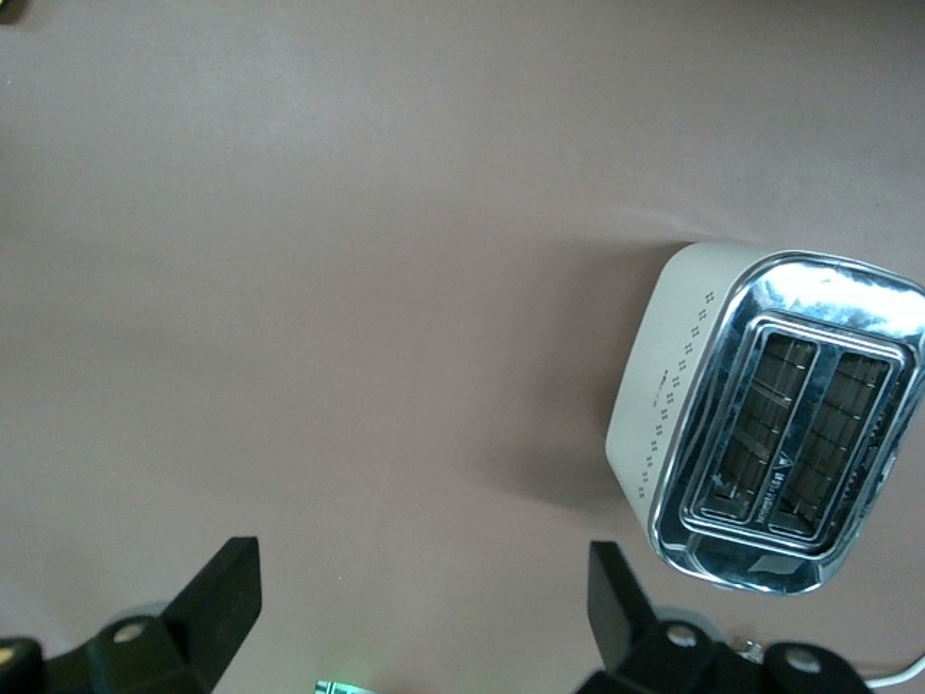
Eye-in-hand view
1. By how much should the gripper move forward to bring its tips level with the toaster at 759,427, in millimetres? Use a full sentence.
Moving straight along its axis, the tool tip reaches the level of the toaster at 759,427 after 238 mm.
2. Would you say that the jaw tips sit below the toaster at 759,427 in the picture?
Yes.
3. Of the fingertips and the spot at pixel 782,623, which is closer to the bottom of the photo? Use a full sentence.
The spot at pixel 782,623 is closer to the bottom edge than the fingertips.
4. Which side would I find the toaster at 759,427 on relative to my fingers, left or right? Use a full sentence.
In this image, the toaster at 759,427 sits on the gripper's right.
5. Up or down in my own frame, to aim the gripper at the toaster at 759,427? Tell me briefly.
It's down in the gripper's frame.
